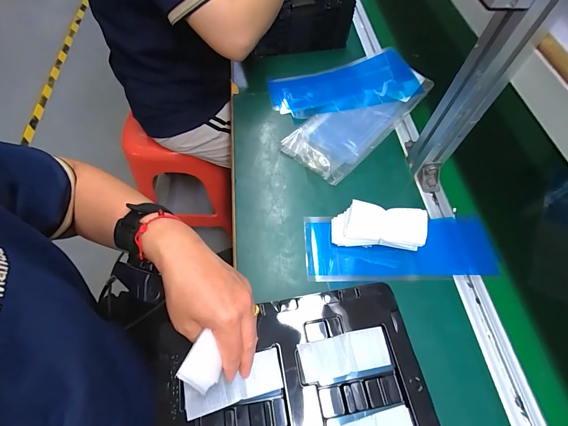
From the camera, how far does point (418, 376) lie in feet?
1.019

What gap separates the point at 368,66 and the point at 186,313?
1.869 feet

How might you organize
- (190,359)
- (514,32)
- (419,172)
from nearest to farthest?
(190,359), (514,32), (419,172)

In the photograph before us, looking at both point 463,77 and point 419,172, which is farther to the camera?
point 419,172

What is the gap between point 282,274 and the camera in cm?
39.9

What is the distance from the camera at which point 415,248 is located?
1.306ft

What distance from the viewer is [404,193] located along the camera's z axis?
486 millimetres

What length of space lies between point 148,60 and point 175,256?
0.515 metres

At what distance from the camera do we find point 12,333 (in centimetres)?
19.6

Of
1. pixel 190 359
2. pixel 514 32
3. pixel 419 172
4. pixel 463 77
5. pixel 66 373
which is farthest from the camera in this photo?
pixel 419 172

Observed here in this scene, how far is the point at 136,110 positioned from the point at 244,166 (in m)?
0.411

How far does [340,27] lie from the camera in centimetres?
59.7

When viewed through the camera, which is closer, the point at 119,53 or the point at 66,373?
the point at 66,373

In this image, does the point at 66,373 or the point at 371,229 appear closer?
the point at 66,373

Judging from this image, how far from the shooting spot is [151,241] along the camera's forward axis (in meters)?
0.286

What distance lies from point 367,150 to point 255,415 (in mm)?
408

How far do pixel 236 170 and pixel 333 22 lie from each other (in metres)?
0.369

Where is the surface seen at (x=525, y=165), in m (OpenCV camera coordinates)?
(0.527, -0.104, 0.643)

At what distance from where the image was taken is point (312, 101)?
1.821 feet

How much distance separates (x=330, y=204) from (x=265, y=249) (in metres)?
0.122

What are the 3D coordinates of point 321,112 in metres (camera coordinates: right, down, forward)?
(0.068, -0.185, 0.543)

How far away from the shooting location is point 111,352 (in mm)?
280

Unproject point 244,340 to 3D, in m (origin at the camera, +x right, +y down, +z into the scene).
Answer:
(-0.037, 0.120, 0.278)
